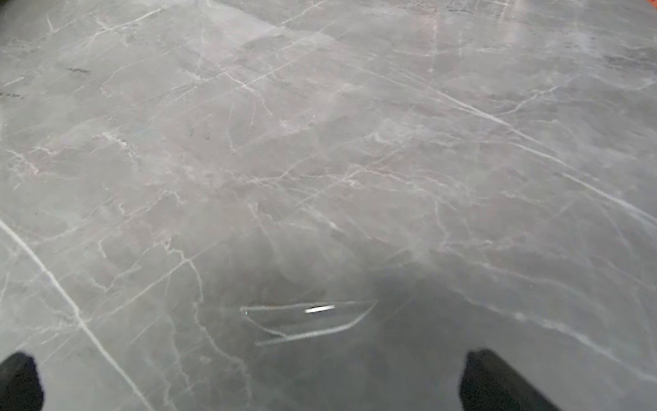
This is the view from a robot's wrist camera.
**Which has the larger distance to the camera, the spot at column 96, row 284 or the spot at column 71, row 104?**
The spot at column 71, row 104.

**Range to the spot at column 485, row 339?**
~18.5 centimeters.

**The spot at column 464, row 322 is how far from the camera?**
~18.7 centimeters.

**Who's closer to the camera, the spot at column 368, row 337 or the spot at column 263, row 166?**
The spot at column 368, row 337.

**distance camera the spot at column 643, row 397**
~18.0 centimeters.

**how far is the spot at column 96, row 284 from the spot at column 368, row 337 in real life**
~11.6 centimeters.

